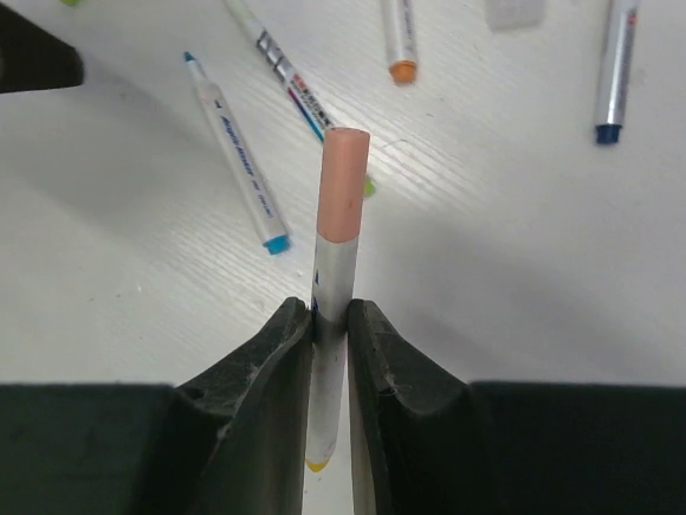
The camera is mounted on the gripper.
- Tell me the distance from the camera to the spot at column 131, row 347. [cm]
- Its depth is about 25.4cm.
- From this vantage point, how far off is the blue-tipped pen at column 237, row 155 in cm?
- Somewhere near 22.6cm.
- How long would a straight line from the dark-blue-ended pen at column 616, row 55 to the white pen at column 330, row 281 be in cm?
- Just about 16.6cm.
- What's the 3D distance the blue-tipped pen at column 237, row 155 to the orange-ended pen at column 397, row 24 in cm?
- 9.6cm
